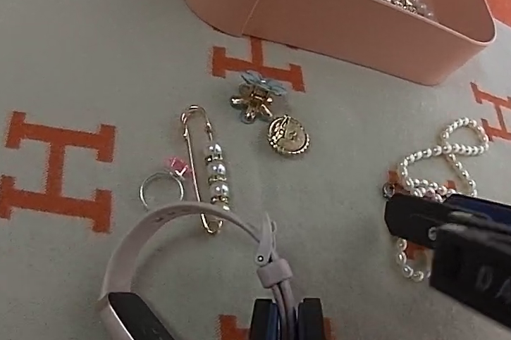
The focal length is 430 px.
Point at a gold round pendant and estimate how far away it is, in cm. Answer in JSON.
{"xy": [290, 139], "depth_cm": 21.2}
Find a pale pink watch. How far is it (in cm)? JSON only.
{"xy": [132, 306], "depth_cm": 14.9}
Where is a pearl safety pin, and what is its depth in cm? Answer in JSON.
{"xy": [212, 172], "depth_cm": 19.1}
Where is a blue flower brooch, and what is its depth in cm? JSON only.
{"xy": [258, 98], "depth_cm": 20.7}
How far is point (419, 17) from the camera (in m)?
0.21
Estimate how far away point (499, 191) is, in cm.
26.6
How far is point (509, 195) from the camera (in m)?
0.27
